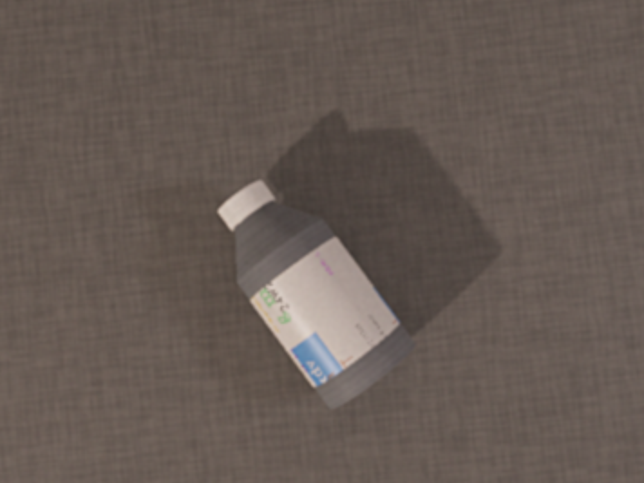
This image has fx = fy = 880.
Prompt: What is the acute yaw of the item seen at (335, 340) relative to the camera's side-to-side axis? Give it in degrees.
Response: 53°

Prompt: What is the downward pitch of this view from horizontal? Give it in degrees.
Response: 87°

